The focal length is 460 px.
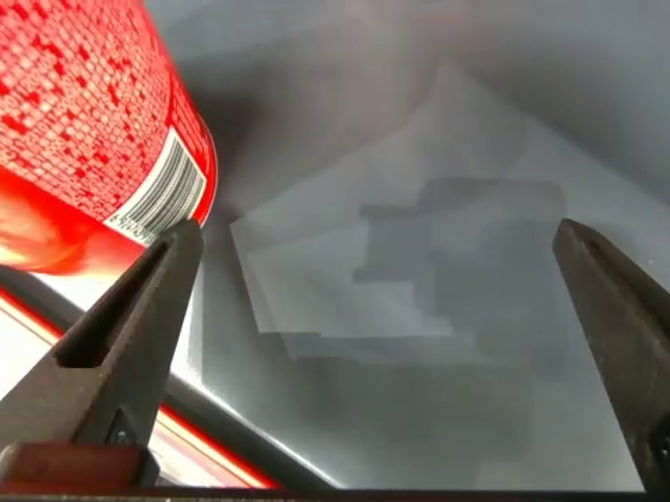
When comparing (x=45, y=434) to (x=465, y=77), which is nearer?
(x=45, y=434)

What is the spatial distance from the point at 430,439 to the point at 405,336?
0.03m

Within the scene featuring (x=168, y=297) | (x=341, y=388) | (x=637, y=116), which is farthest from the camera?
(x=637, y=116)

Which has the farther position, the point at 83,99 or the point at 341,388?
the point at 341,388

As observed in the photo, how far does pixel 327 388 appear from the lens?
0.13 meters

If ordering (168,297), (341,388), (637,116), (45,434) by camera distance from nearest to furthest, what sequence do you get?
(45,434) < (168,297) < (341,388) < (637,116)

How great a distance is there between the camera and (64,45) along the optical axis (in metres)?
0.07

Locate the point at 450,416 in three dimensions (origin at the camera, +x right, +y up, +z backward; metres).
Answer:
(0.034, -0.049, -0.133)

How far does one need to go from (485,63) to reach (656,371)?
12.0cm

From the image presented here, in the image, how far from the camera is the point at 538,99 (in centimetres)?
16.1

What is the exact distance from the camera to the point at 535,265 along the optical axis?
147mm

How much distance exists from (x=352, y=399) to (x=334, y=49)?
0.382ft

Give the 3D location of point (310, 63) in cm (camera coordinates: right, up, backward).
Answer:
(-0.8, 6.4, -15.7)

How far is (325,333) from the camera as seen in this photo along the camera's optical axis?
13.6 cm

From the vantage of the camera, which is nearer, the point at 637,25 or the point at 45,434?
the point at 45,434

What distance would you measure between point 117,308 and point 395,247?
3.25 inches

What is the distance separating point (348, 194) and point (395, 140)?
0.084 ft

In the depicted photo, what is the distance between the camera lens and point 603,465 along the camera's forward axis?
134mm

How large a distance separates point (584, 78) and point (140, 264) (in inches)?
6.39

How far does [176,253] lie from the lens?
10.9 centimetres

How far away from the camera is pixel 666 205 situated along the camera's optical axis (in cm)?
15.6

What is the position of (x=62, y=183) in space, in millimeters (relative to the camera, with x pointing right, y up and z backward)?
(-51, 13, -87)

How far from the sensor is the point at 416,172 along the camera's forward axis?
151 millimetres
